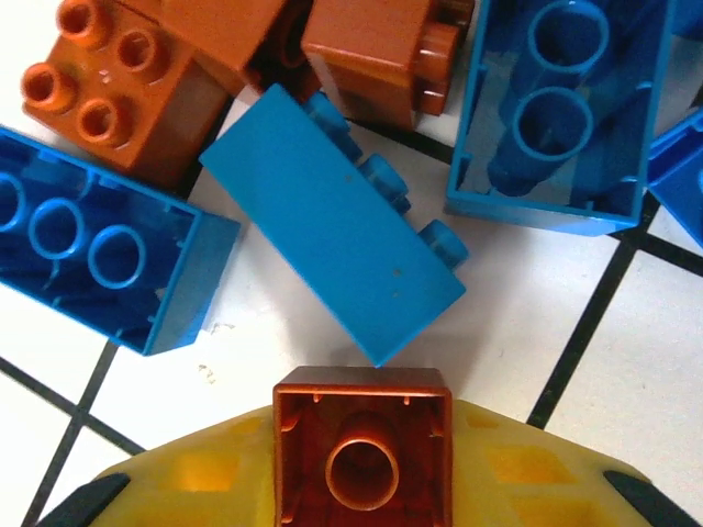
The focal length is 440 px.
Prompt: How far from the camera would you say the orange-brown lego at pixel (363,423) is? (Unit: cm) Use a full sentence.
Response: The image puts the orange-brown lego at pixel (363,423) at a depth of 8.4 cm.

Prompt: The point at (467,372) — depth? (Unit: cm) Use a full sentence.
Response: In camera coordinates, the point at (467,372) has a depth of 9.8 cm.

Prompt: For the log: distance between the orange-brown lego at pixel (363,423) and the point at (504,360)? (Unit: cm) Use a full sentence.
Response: The direct distance between the orange-brown lego at pixel (363,423) and the point at (504,360) works out to 3.5 cm.

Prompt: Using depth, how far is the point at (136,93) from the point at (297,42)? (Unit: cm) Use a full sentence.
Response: The vector from the point at (136,93) to the point at (297,42) has a length of 3.7 cm.

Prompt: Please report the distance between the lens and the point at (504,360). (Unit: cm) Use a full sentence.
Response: From the lens, the point at (504,360) is about 9.6 cm away.

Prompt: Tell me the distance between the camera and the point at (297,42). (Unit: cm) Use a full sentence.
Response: The z-distance from the camera to the point at (297,42) is 8.4 cm.

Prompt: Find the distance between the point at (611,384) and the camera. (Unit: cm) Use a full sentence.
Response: Along the camera's viewing axis, the point at (611,384) is 9.2 cm out.

